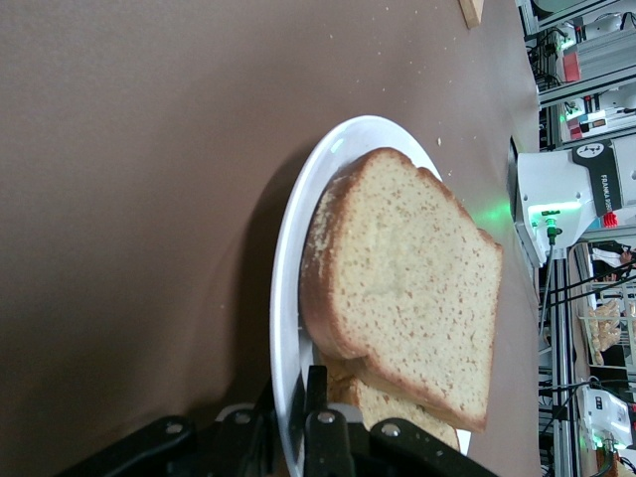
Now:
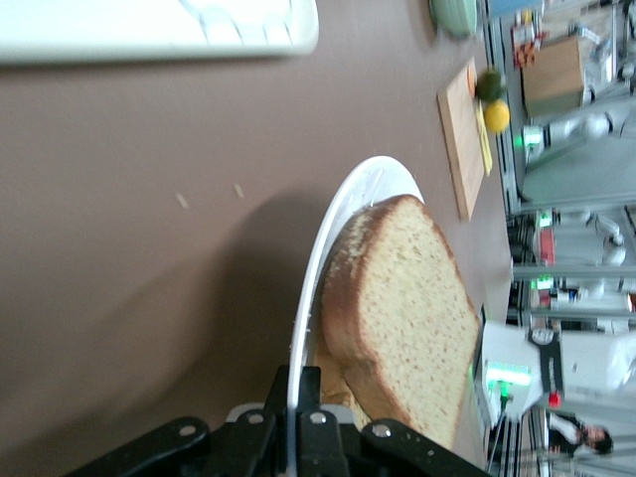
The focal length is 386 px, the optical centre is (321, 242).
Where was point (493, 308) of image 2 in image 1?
[524, 141]
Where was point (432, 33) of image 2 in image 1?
out of view
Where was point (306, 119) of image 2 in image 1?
out of view
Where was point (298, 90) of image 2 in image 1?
out of view
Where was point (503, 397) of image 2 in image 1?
[550, 232]
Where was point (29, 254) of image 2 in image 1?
out of view
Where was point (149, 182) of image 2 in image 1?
out of view
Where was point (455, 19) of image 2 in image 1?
out of view
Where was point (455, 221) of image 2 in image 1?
[461, 27]
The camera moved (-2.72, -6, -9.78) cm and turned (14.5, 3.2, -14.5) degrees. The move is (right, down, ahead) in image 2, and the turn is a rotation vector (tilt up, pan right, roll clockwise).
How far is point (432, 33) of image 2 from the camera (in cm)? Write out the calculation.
Match in image 1: out of view, so can't triangulate
Estimated depth ≈ 64.1 cm
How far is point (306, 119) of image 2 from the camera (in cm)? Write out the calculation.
Match in image 1: out of view, so can't triangulate
Estimated depth ≈ 29.5 cm
